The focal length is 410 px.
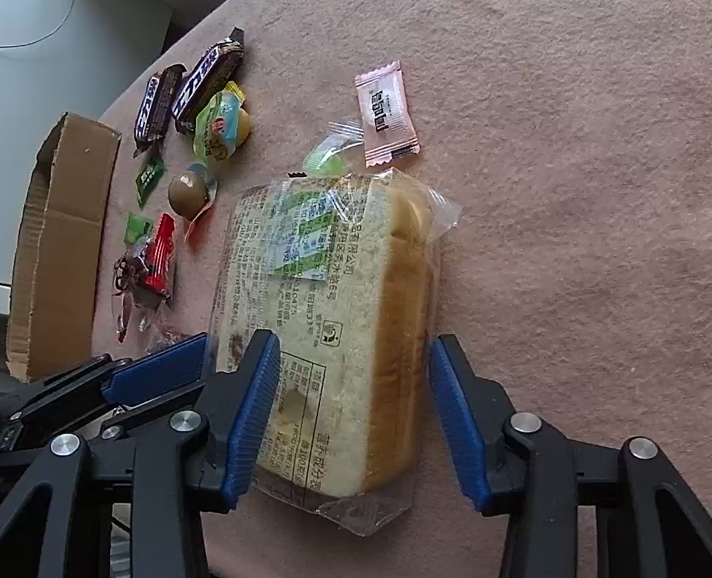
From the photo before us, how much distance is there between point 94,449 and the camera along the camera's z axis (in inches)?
2.60

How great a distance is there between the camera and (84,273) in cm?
30.6

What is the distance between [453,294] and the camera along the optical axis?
0.123 m

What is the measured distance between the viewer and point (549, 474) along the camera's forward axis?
0.061 m

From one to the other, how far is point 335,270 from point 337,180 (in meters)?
0.026

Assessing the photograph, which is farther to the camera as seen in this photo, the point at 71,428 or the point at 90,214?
the point at 90,214

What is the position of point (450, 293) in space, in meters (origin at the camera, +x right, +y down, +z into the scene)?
(0.029, 0.002, 0.124)

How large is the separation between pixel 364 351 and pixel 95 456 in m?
0.069

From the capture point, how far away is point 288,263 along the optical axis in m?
0.118

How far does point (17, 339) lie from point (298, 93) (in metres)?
0.439

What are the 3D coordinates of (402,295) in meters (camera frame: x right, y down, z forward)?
(0.012, 0.002, 0.106)

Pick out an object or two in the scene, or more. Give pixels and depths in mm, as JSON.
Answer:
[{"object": "cardboard box", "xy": [62, 243], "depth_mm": 286}, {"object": "pink cloth", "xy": [649, 149], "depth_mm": 89}, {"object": "small pink sachet", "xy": [385, 112], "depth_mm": 145}]

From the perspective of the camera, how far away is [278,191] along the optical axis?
0.413ft

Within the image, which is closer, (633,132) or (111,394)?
(633,132)

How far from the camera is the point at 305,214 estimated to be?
4.56 inches

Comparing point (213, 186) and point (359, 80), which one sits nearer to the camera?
point (359, 80)

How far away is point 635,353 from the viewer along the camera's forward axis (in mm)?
88

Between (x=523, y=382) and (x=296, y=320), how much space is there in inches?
2.57
